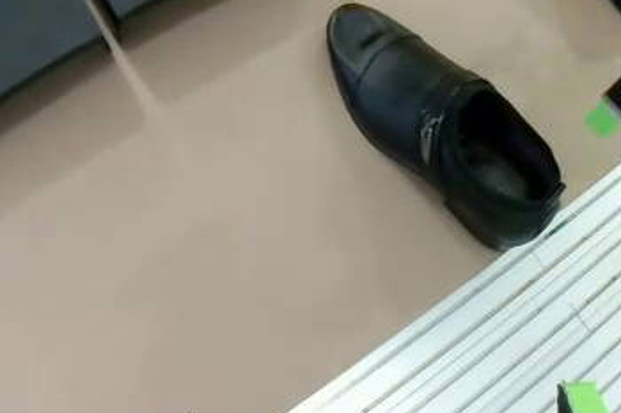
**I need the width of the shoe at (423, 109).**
about 0.098 m

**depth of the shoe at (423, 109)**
about 0.516 m

